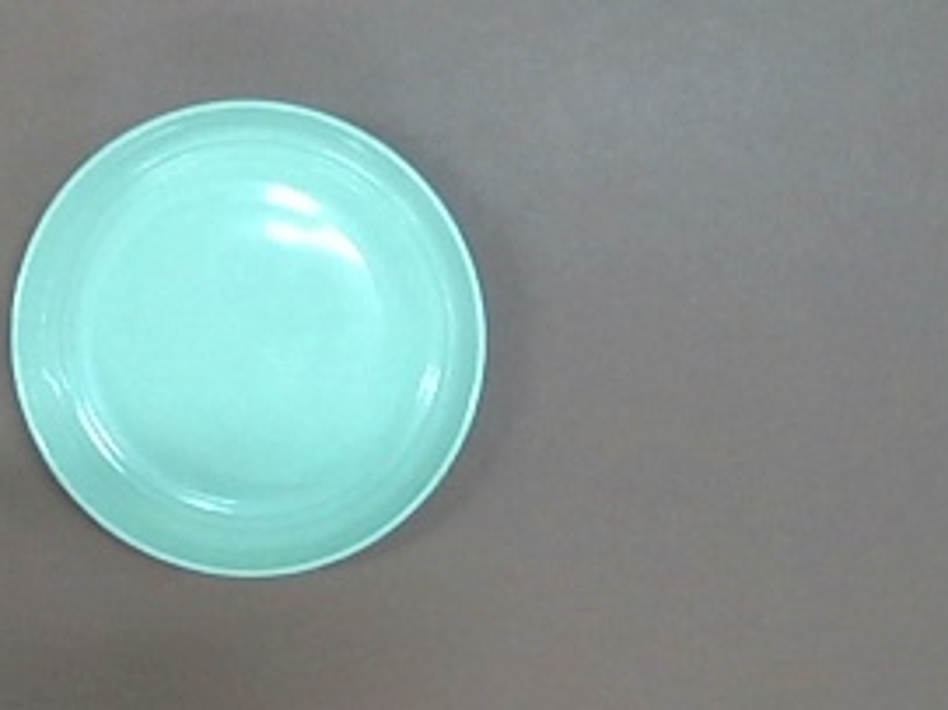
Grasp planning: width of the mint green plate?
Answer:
19.7 cm
